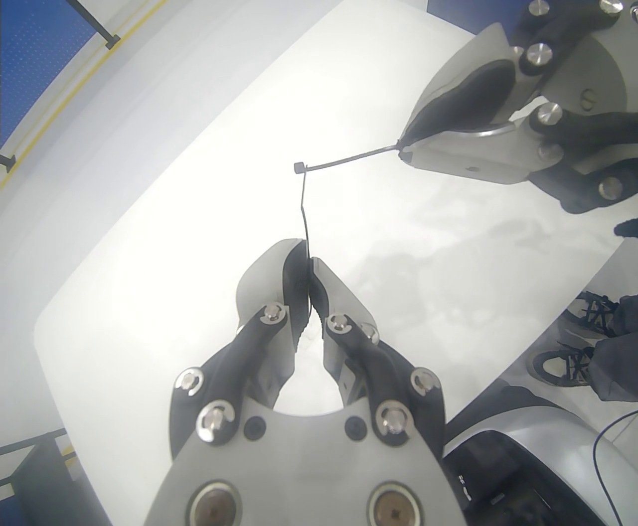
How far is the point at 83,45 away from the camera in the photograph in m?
1.691

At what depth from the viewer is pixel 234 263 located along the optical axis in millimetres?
380

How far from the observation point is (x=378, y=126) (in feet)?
1.186

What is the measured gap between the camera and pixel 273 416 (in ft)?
0.202

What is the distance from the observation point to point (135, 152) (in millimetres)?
1502

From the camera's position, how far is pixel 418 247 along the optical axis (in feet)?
1.031

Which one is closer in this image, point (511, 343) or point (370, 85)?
point (511, 343)

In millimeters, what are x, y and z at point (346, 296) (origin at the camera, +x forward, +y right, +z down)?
(100, 16, 14)

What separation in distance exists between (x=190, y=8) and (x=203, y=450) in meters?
2.779

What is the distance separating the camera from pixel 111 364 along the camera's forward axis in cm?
40.4

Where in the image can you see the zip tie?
(349, 158)

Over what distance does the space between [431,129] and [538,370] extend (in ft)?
3.381

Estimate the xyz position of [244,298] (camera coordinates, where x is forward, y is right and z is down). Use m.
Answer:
(0.087, -0.024, 0.013)

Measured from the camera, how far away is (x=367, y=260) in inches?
12.91

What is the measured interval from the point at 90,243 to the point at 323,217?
181.2 cm

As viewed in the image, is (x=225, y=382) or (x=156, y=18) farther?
(x=156, y=18)

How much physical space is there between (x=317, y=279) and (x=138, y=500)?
0.524m

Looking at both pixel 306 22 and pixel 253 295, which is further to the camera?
pixel 306 22
